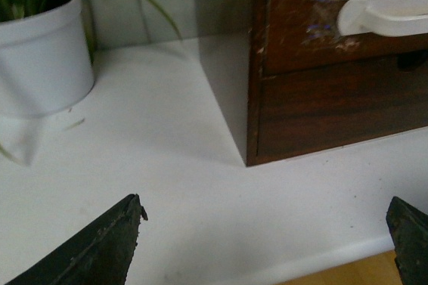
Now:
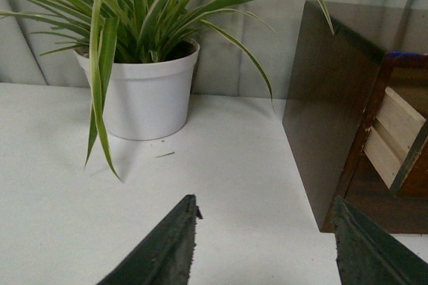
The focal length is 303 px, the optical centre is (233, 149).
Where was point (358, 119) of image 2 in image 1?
[249, 42]
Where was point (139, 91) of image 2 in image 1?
[16, 59]
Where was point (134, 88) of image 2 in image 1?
[9, 56]
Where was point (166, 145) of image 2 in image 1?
[74, 114]
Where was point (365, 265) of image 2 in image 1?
on the gripper
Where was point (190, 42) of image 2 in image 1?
out of view
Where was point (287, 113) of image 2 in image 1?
[203, 51]
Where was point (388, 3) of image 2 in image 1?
out of view
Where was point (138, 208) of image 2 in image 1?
[51, 189]
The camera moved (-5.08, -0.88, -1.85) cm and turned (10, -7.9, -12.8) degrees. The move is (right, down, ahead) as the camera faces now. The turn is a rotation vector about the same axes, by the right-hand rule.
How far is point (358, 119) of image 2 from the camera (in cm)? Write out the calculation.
In image 1: (249, 42)
Lens distortion: small
Corrected for the turn = (249, 42) rotated by (-10, 7.9, 12.8) degrees = (307, 107)
Parallax in x = 307 − 358 = -51 px
Pixels from centre = 307 − 233 = 74 px
Depth = (focal length × move right − pixels from centre × move ahead) / parallax = (303 × (-5.08) − 74 × (-1.85)) / (-51) = (-1539.24 − (-136.9)) / (-51) = -1402.34 / (-51) = 27.5 cm
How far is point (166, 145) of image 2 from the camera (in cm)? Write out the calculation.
In image 1: (74, 114)
Lens distortion: small
Corrected for the turn = (74, 114) rotated by (-10, 7.9, 12.8) degrees = (130, 140)
Parallax in x = 130 − 166 = -36 px
Pixels from centre = 130 − 233 = -103 px
Depth = (focal length × move right − pixels from centre × move ahead) / parallax = (303 × (-5.08) − (-103) × (-1.85)) / (-36) = (-1539.24 − 190.55) / (-36) = -1729.79 / (-36) = 48.0 cm
